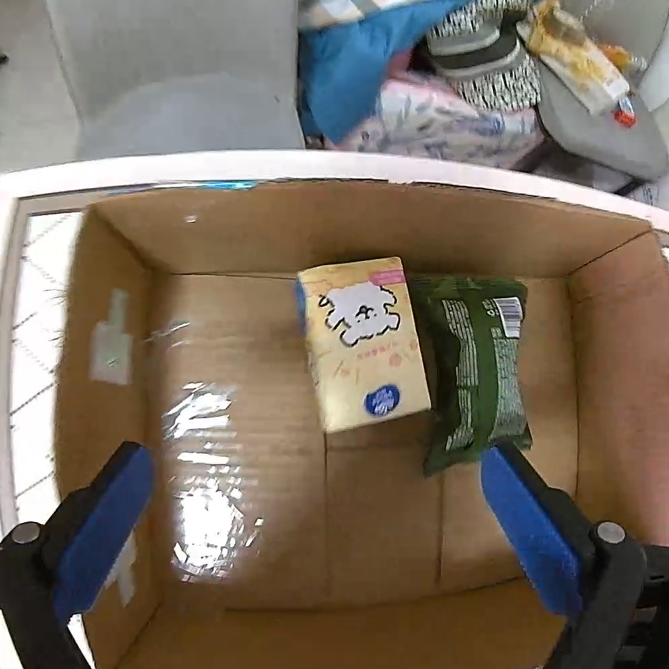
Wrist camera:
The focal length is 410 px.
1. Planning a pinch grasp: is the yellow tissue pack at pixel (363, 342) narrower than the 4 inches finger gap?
Yes
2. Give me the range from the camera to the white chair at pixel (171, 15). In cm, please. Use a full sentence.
From where the picture was taken, the white chair at pixel (171, 15) is about 46.9 centimeters away.
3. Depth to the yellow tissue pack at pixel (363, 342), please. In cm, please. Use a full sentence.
The yellow tissue pack at pixel (363, 342) has a depth from the camera of 22.8 centimeters.
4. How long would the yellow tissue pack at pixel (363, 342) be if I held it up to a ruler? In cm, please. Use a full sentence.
The span of the yellow tissue pack at pixel (363, 342) along its longest direction is 9.2 centimeters.
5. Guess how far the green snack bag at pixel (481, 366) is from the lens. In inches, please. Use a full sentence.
Looking through the camera, the green snack bag at pixel (481, 366) is about 8.9 inches away.
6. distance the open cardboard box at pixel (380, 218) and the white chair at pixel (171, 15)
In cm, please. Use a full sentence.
Taking depth into account, the open cardboard box at pixel (380, 218) and the white chair at pixel (171, 15) are 55.2 centimeters apart.
